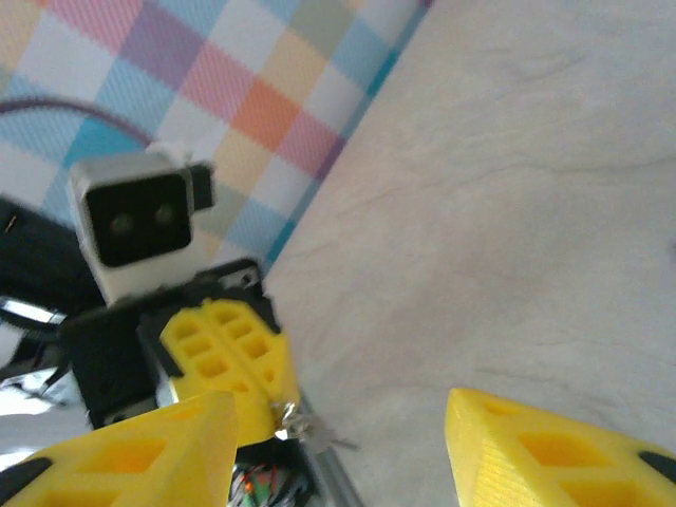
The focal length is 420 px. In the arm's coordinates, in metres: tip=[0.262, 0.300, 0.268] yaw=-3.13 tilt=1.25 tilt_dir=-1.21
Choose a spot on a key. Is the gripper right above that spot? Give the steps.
Key: pixel (306, 428)
Going straight down, the gripper lands at: (666, 502)
Offset right in the picture ≈ -0.057 m
Offset up in the picture ≈ 0.013 m
Picture right, in the arm's axes = (cos(yaw), sin(yaw)) = (cos(-3.13), sin(-3.13)) = (-1.000, -0.012)
Picture up, in the arm's axes = (-sin(yaw), cos(yaw)) = (0.012, -1.000)
Move = offset right · picture right + offset up · picture up = -0.057 · (-1.000, -0.012) + 0.013 · (0.012, -1.000) = (0.057, -0.012) m
New position = tip + move = (0.262, 0.300) + (0.057, -0.012) = (0.319, 0.288) m
Length of the move = √(0.057² + (-0.012)²) = 0.058 m
Lined up (within 0.02 m)? 0.058 ≥ 0.02, so no
